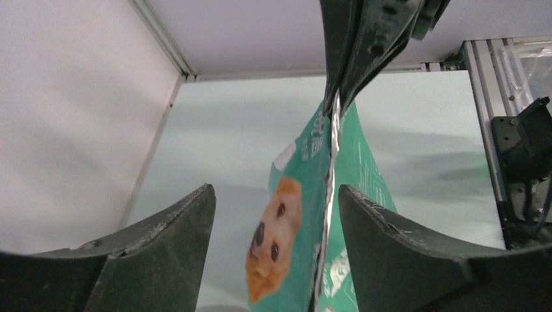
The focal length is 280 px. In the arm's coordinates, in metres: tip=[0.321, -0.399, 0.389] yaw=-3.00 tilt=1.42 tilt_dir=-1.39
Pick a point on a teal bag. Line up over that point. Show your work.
Teal bag: at (284, 247)
Where the gripper would land: (298, 229)
Gap right in the picture ~ -0.015 m
Gap up in the picture ~ -0.008 m
Picture right, in the arm's axes = (cos(yaw), sin(yaw)) = (cos(-3.00), sin(-3.00)) = (-0.990, -0.141)
Picture up, in the arm's axes = (-sin(yaw), cos(yaw)) = (0.141, -0.990)
Move = gap right * picture right + gap up * picture up = -0.015 * (-0.990, -0.141) + (-0.008) * (0.141, -0.990) = (0.014, 0.010) m
Goal = tip + move = (0.321, -0.399) + (0.014, 0.010) = (0.335, -0.389) m
Distance to move = sqrt(0.014**2 + 0.010**2) = 0.017 m
Lined up to begin with (within 0.02 m)? 0.017 < 0.02, so yes
